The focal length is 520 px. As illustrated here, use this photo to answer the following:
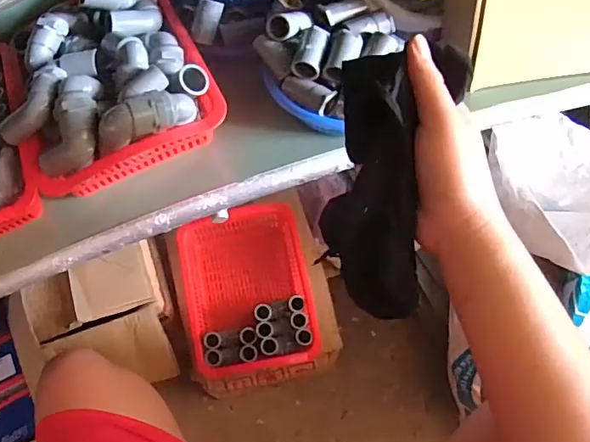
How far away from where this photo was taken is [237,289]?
92.1 cm

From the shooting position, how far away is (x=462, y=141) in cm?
32.0

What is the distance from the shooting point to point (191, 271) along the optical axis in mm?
896

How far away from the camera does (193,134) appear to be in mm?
530

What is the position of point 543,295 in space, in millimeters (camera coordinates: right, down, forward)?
(159, 39, 304)

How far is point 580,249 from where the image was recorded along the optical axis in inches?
29.37

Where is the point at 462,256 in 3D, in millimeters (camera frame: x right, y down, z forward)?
(106, 18, 320)

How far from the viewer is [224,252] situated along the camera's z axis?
36.99 inches

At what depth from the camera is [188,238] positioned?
0.91 meters

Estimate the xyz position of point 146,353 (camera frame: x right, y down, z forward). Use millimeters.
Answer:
(-248, 219, 830)

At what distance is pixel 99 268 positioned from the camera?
0.84 meters

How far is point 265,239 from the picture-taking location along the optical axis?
95.0 cm
